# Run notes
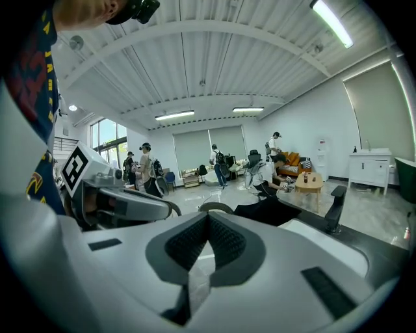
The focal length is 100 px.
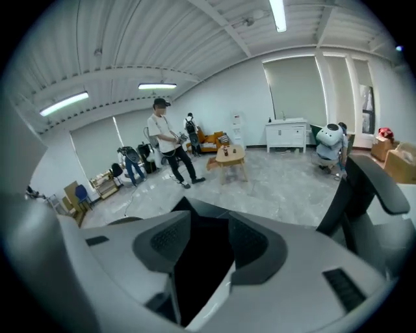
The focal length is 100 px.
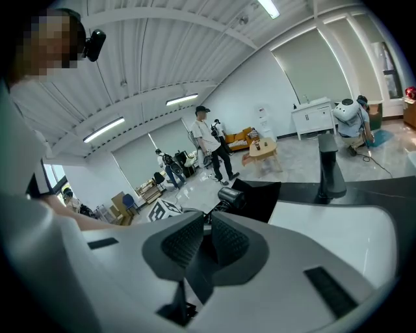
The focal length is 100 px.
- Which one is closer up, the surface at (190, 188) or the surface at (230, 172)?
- The surface at (230, 172).
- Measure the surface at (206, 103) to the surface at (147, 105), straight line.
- I'd say 8.7 feet.
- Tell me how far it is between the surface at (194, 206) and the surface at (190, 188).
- It's about 3.4 feet.
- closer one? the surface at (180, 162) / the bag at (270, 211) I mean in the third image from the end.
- Pretty sure it's the bag at (270, 211).
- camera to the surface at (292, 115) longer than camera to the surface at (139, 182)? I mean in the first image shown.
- No.
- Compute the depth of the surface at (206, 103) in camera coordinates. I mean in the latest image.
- The surface at (206, 103) sits about 13.8 feet away.
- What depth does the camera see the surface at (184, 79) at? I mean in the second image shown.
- Roughly 8.3 feet from the viewpoint.
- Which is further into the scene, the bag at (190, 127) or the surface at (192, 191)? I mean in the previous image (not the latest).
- Farther: the bag at (190, 127)
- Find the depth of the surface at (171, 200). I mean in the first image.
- About 9.8 feet from the camera.
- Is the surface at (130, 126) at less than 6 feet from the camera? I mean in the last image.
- No.
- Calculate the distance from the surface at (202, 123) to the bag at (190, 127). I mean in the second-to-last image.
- That's roughly 2.9 feet.
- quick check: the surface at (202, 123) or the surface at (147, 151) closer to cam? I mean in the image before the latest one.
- The surface at (147, 151).
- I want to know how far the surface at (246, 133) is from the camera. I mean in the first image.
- It's 15.4 feet away.
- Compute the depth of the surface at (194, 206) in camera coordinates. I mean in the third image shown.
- Depth: 6.3 feet.
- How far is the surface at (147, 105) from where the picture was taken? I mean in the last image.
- Depth: 8.6 feet.
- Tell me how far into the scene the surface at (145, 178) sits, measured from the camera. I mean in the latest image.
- About 12.3 feet.
